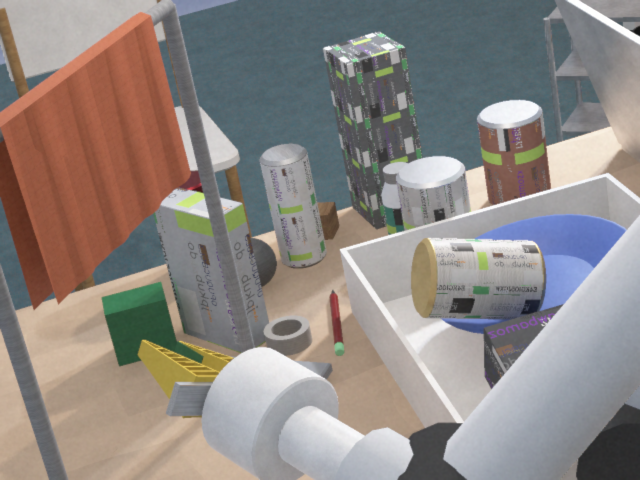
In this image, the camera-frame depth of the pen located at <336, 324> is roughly 1.44 m.
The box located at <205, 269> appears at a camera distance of 1.42 m.
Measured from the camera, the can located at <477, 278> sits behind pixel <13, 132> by 0.25 m.
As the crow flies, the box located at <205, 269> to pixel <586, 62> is 0.54 m.
